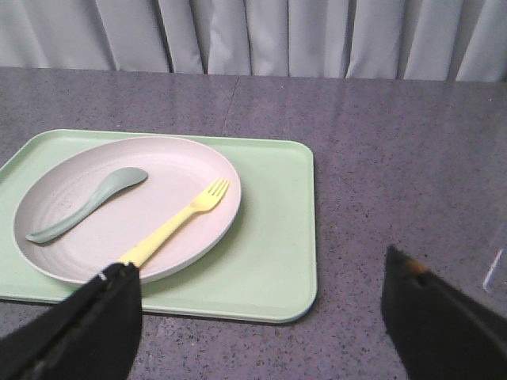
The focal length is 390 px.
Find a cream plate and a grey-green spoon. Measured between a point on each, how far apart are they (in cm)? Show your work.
Cream plate: at (182, 166), depth ~ 47.7 cm
Grey-green spoon: at (123, 177), depth ~ 44.8 cm
Gap in the image plane ~ 6.3 cm
Depth gap = 47.7 - 44.8 = 2.9 cm
Distance = sqrt(gap in the image plane**2 + depth gap**2) = sqrt(6.3**2 + 2.9**2) = 6.9 cm
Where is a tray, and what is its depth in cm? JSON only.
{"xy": [257, 276], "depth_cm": 35.8}
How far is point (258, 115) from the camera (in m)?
0.597
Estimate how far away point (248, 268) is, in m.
0.364
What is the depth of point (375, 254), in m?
0.380
